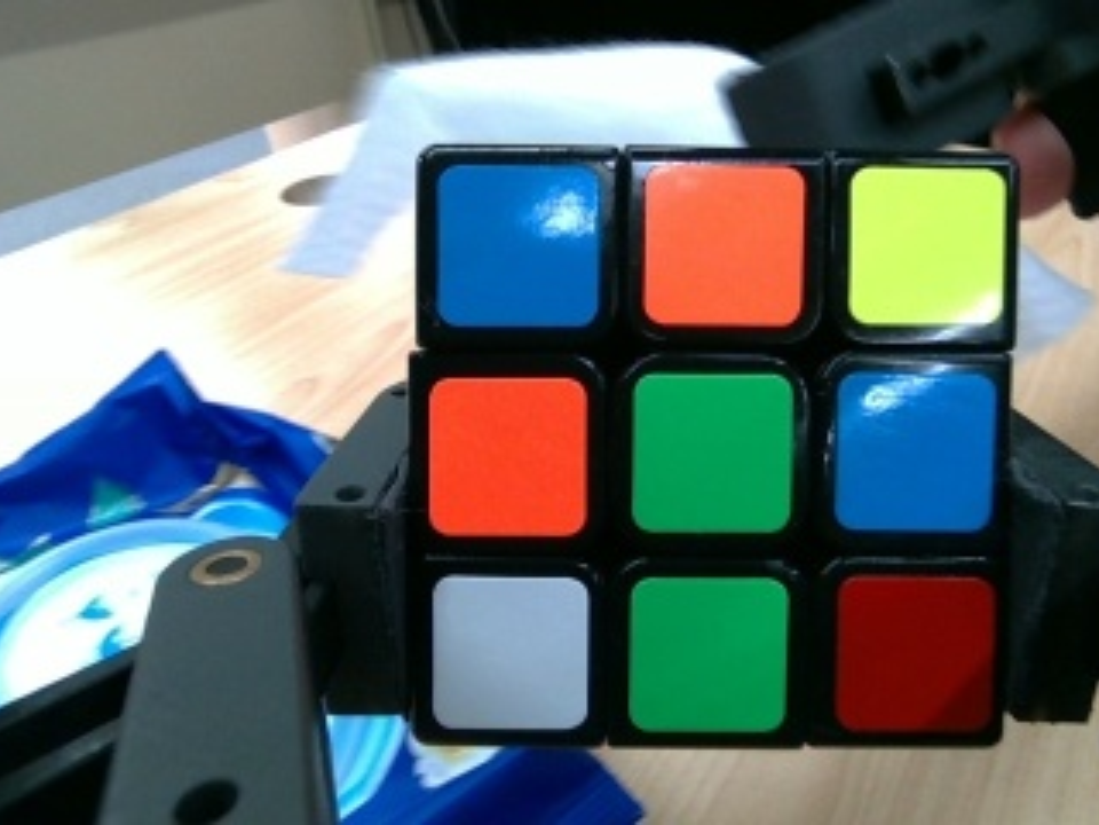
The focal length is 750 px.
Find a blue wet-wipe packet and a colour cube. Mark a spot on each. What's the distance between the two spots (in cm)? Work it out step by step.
Blue wet-wipe packet: pixel (173, 472), depth ≈ 23.6 cm
Colour cube: pixel (709, 366), depth ≈ 7.4 cm
Offset across the image ≈ 14.9 cm
Depth offset = 23.6 - 7.4 = 16.2 cm
Straight-line distance = √(offset across the image² + depth offset²) = √(14.9² + 16.2²) = 22.0 cm
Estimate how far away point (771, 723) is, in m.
0.075
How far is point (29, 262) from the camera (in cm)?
39.9
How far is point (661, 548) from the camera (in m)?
0.075
